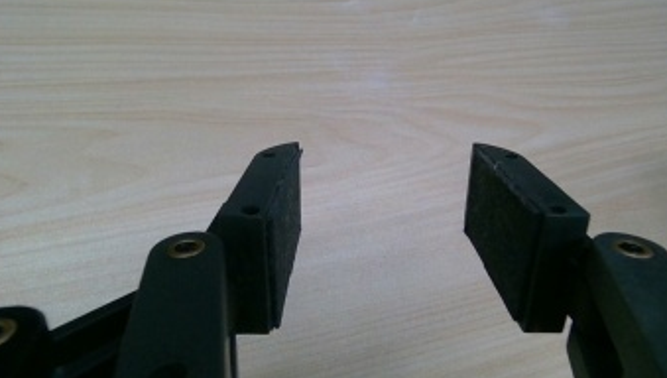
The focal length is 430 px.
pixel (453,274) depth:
7 inches
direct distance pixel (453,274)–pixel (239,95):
5 inches
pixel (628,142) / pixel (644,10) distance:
7 inches
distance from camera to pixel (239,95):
8 inches
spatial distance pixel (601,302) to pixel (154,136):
7 inches
